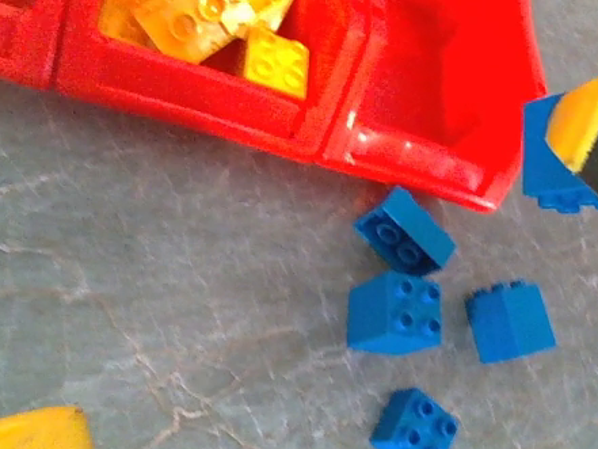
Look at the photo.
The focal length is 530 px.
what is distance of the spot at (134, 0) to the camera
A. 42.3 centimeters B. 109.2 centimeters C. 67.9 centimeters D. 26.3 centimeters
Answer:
D
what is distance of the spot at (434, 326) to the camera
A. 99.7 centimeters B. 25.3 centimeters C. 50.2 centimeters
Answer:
B
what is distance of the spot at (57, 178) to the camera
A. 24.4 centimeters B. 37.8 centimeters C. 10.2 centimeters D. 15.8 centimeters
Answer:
A
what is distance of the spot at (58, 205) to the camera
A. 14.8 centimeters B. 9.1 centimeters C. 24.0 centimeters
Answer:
C
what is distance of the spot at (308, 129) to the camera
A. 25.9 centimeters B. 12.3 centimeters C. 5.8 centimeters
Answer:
A
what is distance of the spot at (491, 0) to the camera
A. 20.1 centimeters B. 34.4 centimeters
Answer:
B
